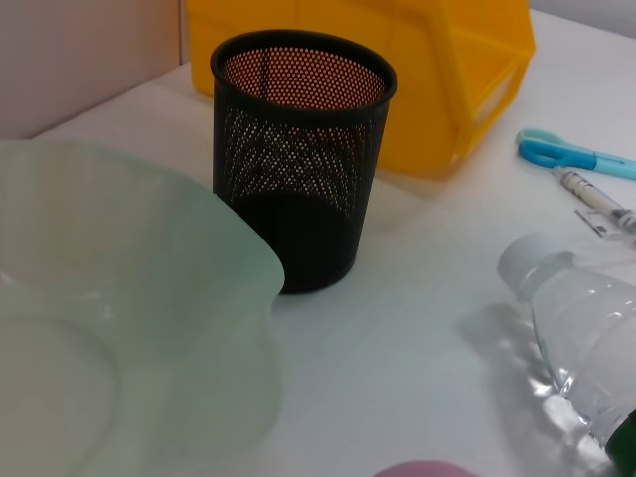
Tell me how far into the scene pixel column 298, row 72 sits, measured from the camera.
The camera is 30.9 cm from pixel column 298, row 72.
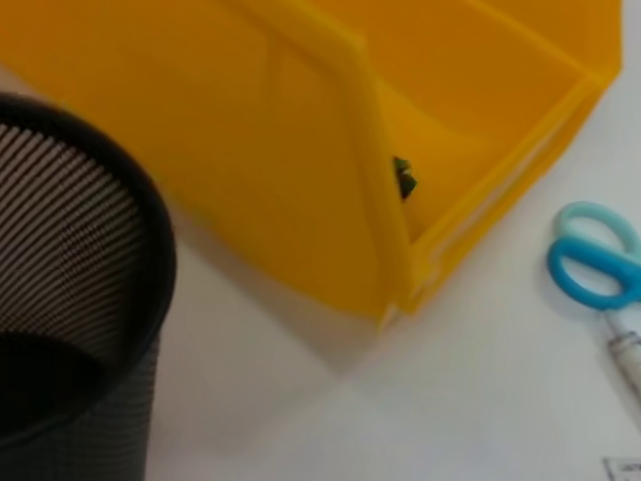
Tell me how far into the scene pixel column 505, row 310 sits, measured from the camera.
The camera is 30.5 cm from pixel column 505, row 310.
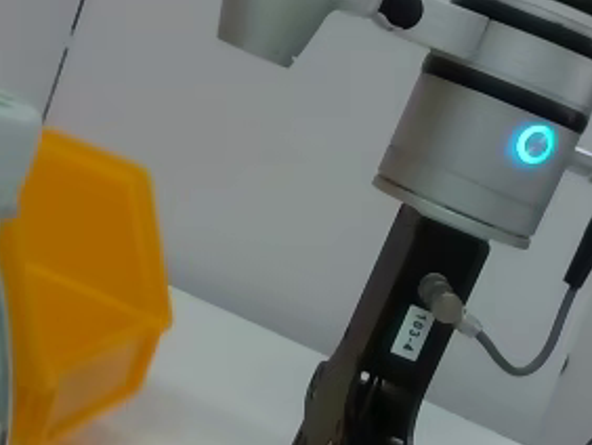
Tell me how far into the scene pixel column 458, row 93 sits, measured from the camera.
The camera is 42.7 cm from pixel column 458, row 93.
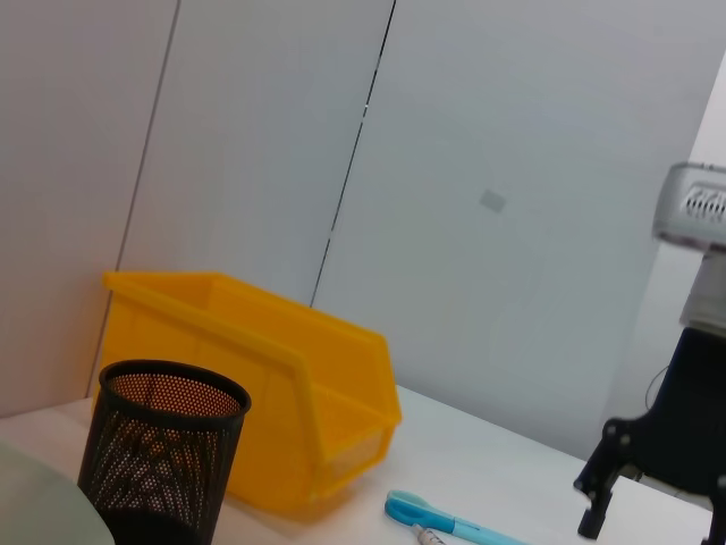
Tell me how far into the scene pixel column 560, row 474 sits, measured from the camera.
The camera is 73.7 cm from pixel column 560, row 474.
